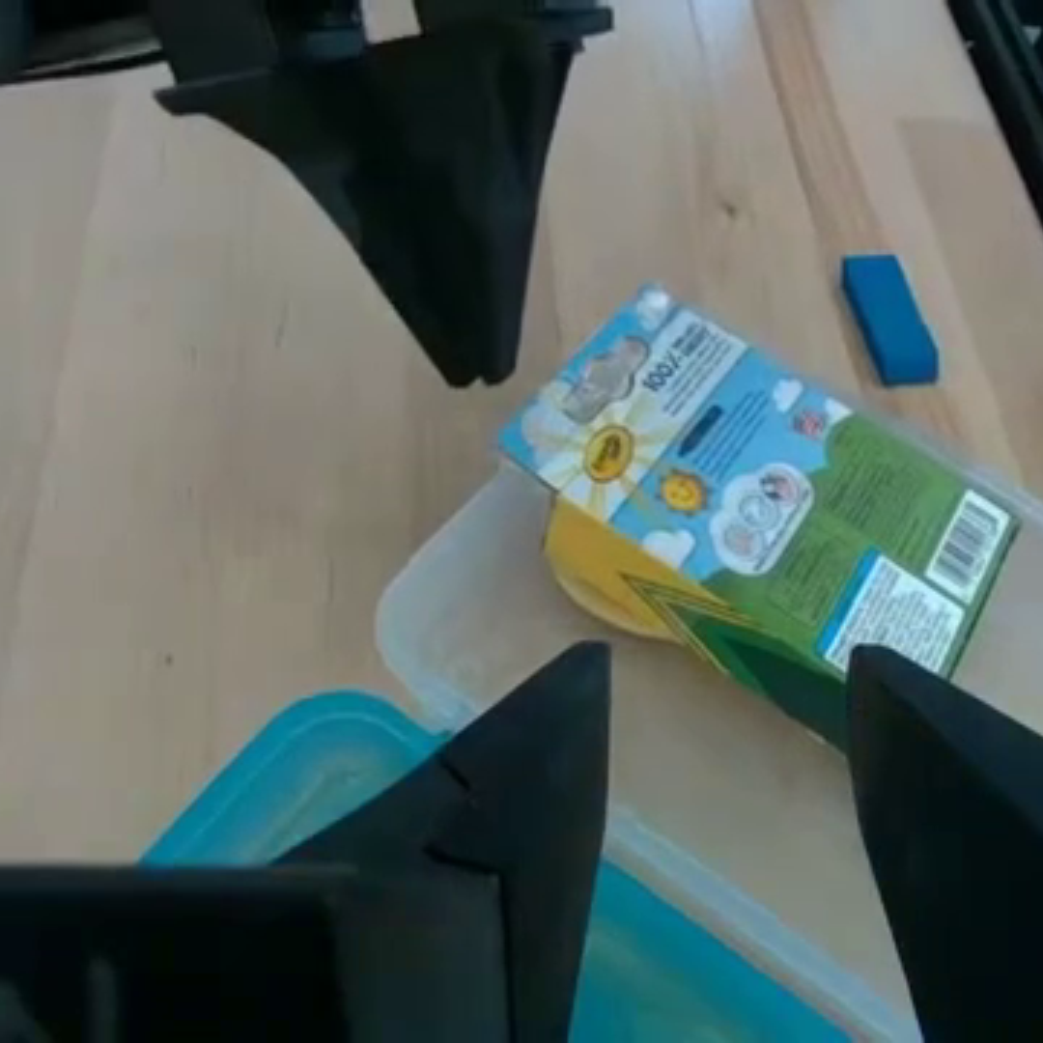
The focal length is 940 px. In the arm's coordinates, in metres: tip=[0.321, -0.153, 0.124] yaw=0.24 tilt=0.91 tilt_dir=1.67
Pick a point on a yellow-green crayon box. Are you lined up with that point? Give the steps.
Yellow-green crayon box: at (769, 534)
Going straight down, the gripper lands at: (596, 896)
Offset right in the image ≈ 0.032 m
Offset up in the image ≈ 0.072 m
Image right, in the arm's axes = (cos(yaw), sin(yaw)) = (cos(0.24), sin(0.24)) = (0.971, 0.238)
Image up, in the arm's axes = (-sin(yaw), cos(yaw)) = (-0.238, 0.971)
Move = offset right × image right + offset up × image up = 0.032 × (0.971, 0.238) + 0.072 × (-0.238, 0.971) = (0.014, 0.078) m
New position = tip + move = (0.321, -0.153) + (0.014, 0.078) = (0.335, -0.075) m
Length of the move = √(0.014² + 0.078²) = 0.079 m
Lined up (within 0.02 m)? 0.079 ≥ 0.02, so no
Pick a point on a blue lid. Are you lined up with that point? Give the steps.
Blue lid: at (673, 986)
Going straight down, the gripper lands at: (596, 896)
Offset right in the image ≈ 0.018 m
Offset up in the image ≈ -0.019 m
Image right, in the arm's axes = (cos(yaw), sin(yaw)) = (cos(0.24), sin(0.24)) = (0.971, 0.238)
Image up, in the arm's axes = (-sin(yaw), cos(yaw)) = (-0.238, 0.971)
Move = offset right × image right + offset up × image up = 0.018 × (0.971, 0.238) + (-0.019) × (-0.238, 0.971) = (0.022, -0.014) m
New position = tip + move = (0.321, -0.153) + (0.022, -0.014) = (0.343, -0.167) m
Length of the move = √(0.022² + (-0.014)²) = 0.026 m
Lined up (within 0.02 m)? 0.026 ≥ 0.02, so no
